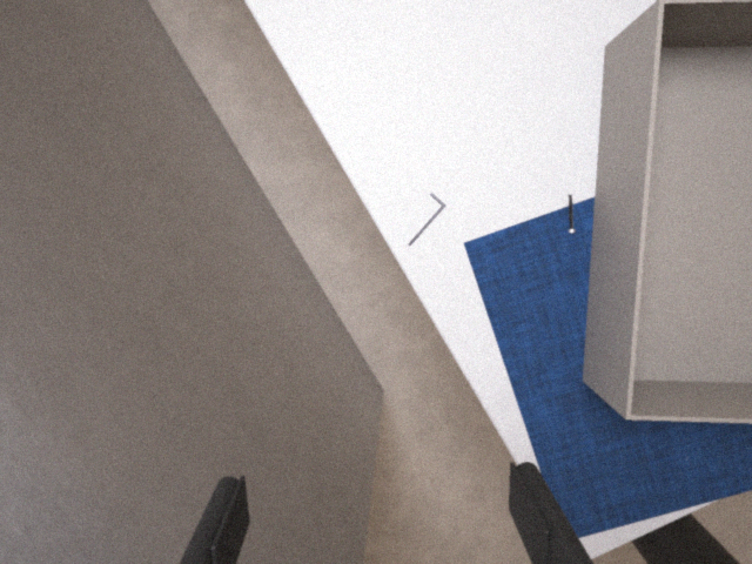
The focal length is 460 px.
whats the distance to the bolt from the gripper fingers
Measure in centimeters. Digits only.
32.8
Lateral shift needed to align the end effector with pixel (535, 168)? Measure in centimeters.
14.2 to the right
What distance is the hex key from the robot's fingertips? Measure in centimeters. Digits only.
29.8
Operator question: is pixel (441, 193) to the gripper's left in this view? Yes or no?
no
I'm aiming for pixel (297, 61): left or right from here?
left
